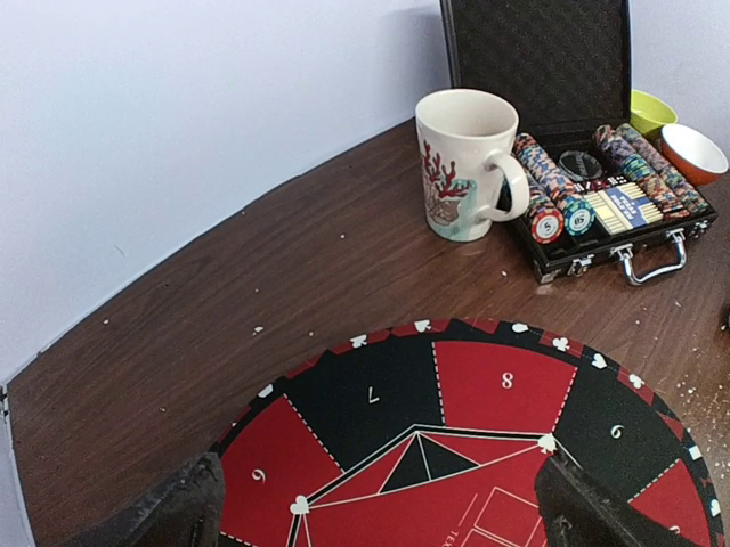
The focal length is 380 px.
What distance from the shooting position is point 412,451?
0.28m

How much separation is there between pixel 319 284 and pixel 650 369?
342 mm

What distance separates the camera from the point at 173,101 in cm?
34.4

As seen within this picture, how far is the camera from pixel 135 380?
1.115 feet

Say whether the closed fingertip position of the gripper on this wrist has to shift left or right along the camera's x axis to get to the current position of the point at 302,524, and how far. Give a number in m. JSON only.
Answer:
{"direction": "left", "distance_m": 0.058}

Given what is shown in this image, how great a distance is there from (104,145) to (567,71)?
0.58 m

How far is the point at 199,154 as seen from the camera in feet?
1.32

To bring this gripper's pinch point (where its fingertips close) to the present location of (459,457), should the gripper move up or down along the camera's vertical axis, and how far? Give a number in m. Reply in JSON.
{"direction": "down", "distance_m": 0.083}

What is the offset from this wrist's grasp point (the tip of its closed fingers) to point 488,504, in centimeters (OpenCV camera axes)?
(8.5, 11.5, 15.8)

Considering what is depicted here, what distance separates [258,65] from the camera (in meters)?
0.38

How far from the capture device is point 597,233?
0.38 m

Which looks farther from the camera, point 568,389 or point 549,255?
point 549,255

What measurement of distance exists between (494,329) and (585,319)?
9.6 centimetres

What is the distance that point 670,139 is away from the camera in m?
0.44

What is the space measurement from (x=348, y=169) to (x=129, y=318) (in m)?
0.34

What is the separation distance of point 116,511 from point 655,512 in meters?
0.48

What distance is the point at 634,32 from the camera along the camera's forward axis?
0.50m

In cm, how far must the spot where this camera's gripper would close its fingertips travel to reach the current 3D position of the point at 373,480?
20.5

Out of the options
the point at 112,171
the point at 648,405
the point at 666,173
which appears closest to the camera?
the point at 648,405

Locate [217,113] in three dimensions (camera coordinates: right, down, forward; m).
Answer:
(-0.182, -0.196, 0.384)

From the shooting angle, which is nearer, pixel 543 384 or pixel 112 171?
pixel 543 384

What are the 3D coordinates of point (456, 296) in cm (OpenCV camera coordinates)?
(7.8, 1.2, 36.5)

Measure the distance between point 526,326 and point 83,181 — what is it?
48.3cm

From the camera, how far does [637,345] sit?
312mm

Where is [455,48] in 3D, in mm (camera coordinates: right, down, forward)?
(94, -280, 390)

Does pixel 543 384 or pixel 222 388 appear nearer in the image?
pixel 543 384

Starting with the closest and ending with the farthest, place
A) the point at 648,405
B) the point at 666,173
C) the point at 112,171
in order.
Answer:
the point at 648,405, the point at 112,171, the point at 666,173
